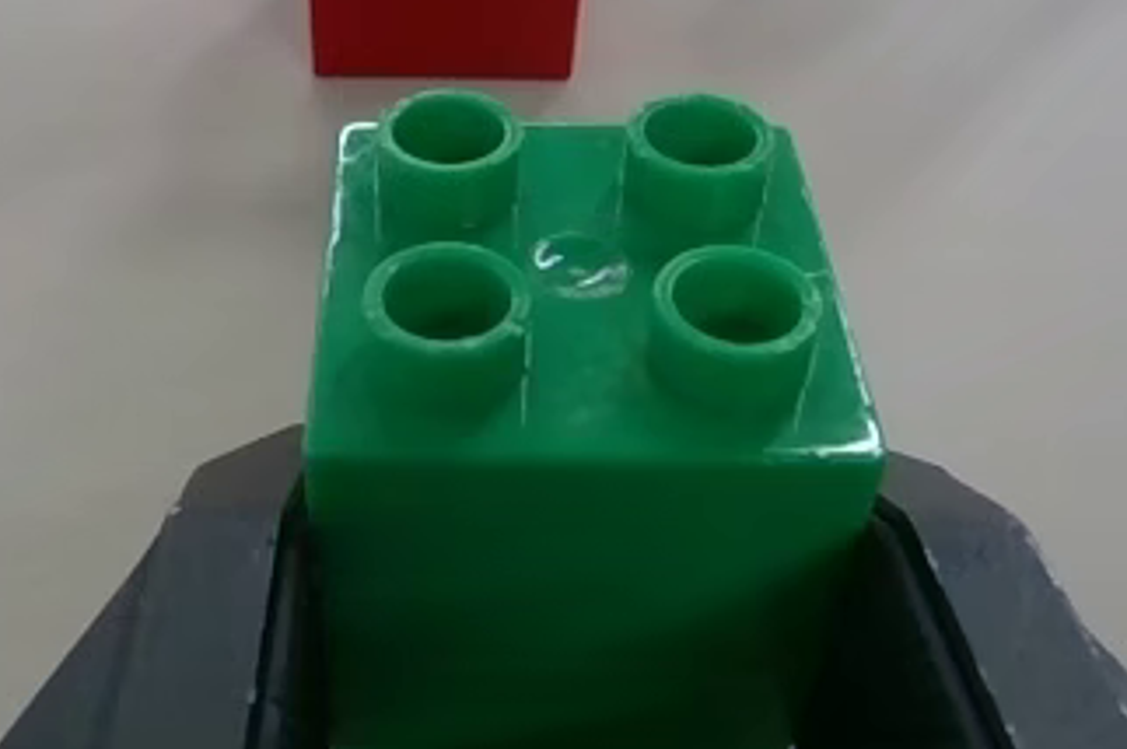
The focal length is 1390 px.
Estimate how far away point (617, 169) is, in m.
0.09
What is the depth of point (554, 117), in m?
0.16
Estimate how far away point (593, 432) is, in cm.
7.3
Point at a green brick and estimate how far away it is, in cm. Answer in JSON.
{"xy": [600, 442], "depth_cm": 7.3}
